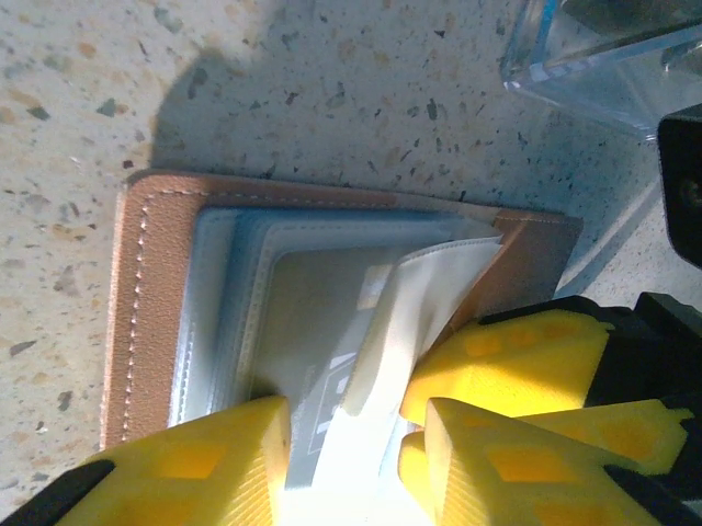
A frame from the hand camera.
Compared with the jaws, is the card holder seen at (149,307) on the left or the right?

left

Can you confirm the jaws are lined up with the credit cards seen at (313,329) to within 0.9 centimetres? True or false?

false

